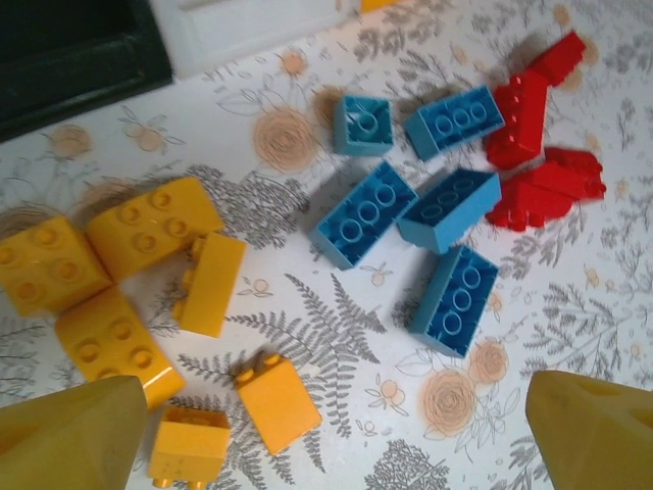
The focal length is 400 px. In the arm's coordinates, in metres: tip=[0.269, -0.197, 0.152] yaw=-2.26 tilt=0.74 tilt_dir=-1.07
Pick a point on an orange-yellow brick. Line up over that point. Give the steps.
Orange-yellow brick: pixel (51, 270)
Going straight down, the gripper lands at: (257, 361)
Offset right in the image ≈ -0.092 m
Offset up in the image ≈ 0.041 m
Image right, in the arm's axes = (cos(yaw), sin(yaw)) = (cos(-2.26), sin(-2.26)) = (-0.636, -0.772)
Image up, in the arm's axes = (-sin(yaw), cos(yaw)) = (0.772, -0.636)
Move = offset right × image right + offset up × image up = -0.092 × (-0.636, -0.772) + 0.041 × (0.772, -0.636) = (0.090, 0.045) m
New position = tip + move = (0.269, -0.197) + (0.090, 0.045) = (0.359, -0.152) m
Distance to move = √(0.090² + 0.045²) = 0.101 m
Already lined up (within 0.02 m)? 0.101 ≥ 0.02, so no
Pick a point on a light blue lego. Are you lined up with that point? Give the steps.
Light blue lego: pixel (467, 194)
Going straight down, the gripper lands at: (257, 361)
Offset right in the image ≈ 0.122 m
Offset up in the image ≈ 0.098 m
Image right, in the arm's axes = (cos(yaw), sin(yaw)) = (cos(-2.26), sin(-2.26)) = (-0.636, -0.772)
Image up, in the arm's axes = (-sin(yaw), cos(yaw)) = (0.772, -0.636)
Move = offset right × image right + offset up × image up = 0.122 × (-0.636, -0.772) + 0.098 × (0.772, -0.636) = (-0.002, -0.157) m
New position = tip + move = (0.269, -0.197) + (-0.002, -0.157) = (0.267, -0.354) m
Distance to move = √((-0.002)² + (-0.157)²) = 0.157 m
Lined up (within 0.02 m)? 0.157 ≥ 0.02, so no
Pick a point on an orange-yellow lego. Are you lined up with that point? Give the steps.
Orange-yellow lego: pixel (100, 332)
Going straight down, the gripper lands at: (257, 361)
Offset right in the image ≈ -0.075 m
Offset up in the image ≈ 0.016 m
Image right, in the arm's axes = (cos(yaw), sin(yaw)) = (cos(-2.26), sin(-2.26)) = (-0.636, -0.772)
Image up, in the arm's axes = (-sin(yaw), cos(yaw)) = (0.772, -0.636)
Move = offset right × image right + offset up × image up = -0.075 × (-0.636, -0.772) + 0.016 × (0.772, -0.636) = (0.060, 0.048) m
New position = tip + move = (0.269, -0.197) + (0.060, 0.048) = (0.329, -0.149) m
Distance to move = √(0.060² + 0.048²) = 0.077 m
Lined up (within 0.02 m)? 0.077 ≥ 0.02, so no
